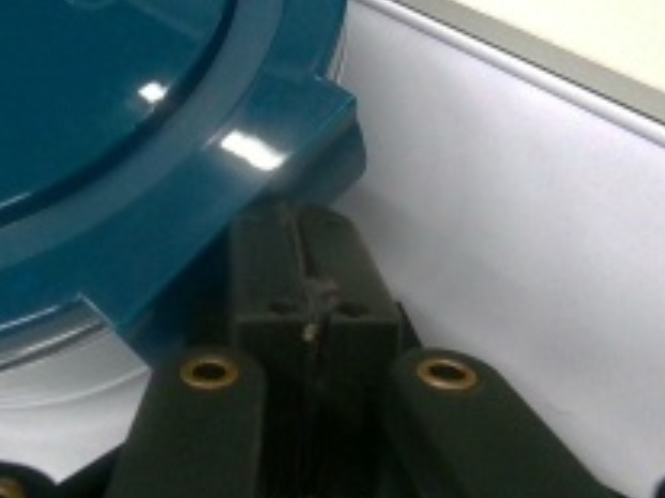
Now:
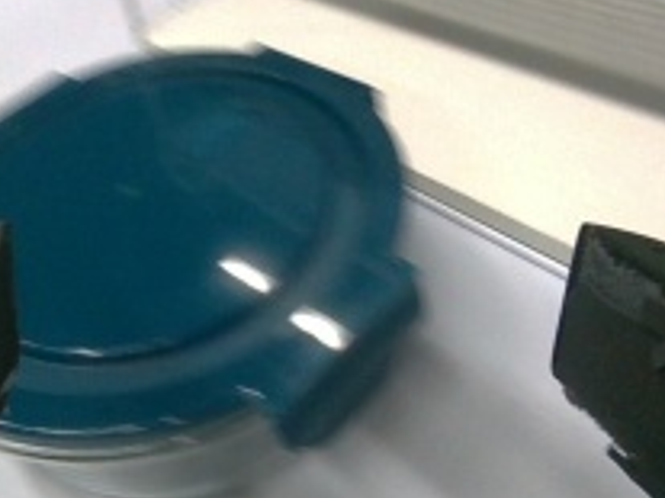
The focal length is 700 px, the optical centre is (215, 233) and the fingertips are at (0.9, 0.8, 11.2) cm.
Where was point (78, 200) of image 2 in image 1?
out of view
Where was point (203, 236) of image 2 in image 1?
[56, 49]
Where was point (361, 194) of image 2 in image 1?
out of view
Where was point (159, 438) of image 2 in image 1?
out of view
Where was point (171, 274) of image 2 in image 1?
[9, 107]
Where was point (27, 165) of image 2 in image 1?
out of view
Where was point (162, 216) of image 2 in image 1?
out of view
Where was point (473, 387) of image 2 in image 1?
[434, 245]
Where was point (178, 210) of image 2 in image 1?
[21, 15]
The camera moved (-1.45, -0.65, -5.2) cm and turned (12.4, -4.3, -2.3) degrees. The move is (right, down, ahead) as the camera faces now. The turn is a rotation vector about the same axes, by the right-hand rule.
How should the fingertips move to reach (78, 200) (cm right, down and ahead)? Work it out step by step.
Match in image 1: out of view, so can't triangulate
Depth ≈ 19.6 cm
Right of the camera = (x - centre x) * depth / focal length = (78 - 215) * 19.6 / 700 = -3.8 cm
Down from the camera = (y - centre y) * depth / focal length = (200 - 233) * 19.6 / 700 = -0.9 cm
From the fingertips = (right, down, depth) - fingertips = (-3.8, -0.9, 19.6) - (0.9, 0.8, 11.2) = (-4.7, -1.7, 8.4) cm
Between the fingers? no
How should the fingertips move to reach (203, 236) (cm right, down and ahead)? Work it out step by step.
Match in image 1: (56, 49)
Lens distortion: small
With the camera's turn undone = (56, 49) rotated by (-12.4, 4.3, 2.3) degrees = (119, 201)
Disparity in x = 119 - 203 = -84 px
Pixels from centre = 119 - 215 = -96 px
Depth = (focal length * move right - pixels from centre * move ahead) / disparity = (700 * (-1.45) - (-96) * (-5.2)) / (-84) = (-1015 - 499.2) / (-84) = -1514.2 / (-84) = 18.0 cm
Right of the camera = (x - centre x) * depth / focal length = (203 - 215) * 18.0 / 700 = -0.3 cm
Down from the camera = (y - centre y) * depth / focal length = (236 - 233) * 18.0 / 700 = 0.1 cm
From the fingertips = (right, down, depth) - fingertips = (-0.3, 0.1, 18.0) - (0.9, 0.8, 11.2) = (-1.2, -0.7, 6.8) cm
Between the fingers? no
